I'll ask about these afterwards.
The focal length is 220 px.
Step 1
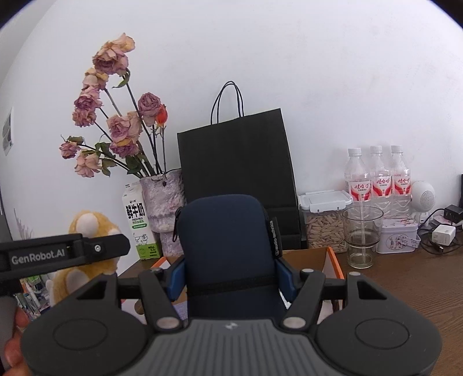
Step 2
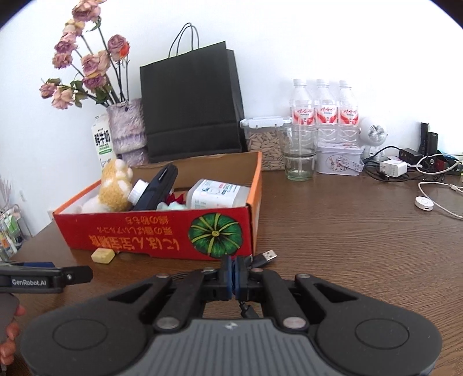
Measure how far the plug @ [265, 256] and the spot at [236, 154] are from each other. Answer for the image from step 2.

roughly 0.238 m

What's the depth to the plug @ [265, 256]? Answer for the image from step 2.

Roughly 0.229 m.

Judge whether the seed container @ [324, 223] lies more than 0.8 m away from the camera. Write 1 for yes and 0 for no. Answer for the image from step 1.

0

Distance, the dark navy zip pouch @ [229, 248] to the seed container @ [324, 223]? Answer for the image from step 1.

approx 0.364 m

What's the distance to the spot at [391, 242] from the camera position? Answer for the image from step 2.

That's 0.221 m.

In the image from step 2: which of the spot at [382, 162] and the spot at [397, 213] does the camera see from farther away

the spot at [382, 162]

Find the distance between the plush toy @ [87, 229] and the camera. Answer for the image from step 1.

0.146 m.

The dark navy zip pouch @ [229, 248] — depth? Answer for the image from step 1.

That's 0.120 m.

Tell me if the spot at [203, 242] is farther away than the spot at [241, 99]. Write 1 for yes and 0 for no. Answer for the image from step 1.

0

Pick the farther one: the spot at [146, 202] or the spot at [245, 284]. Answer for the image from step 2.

The spot at [146, 202] sits farther back.

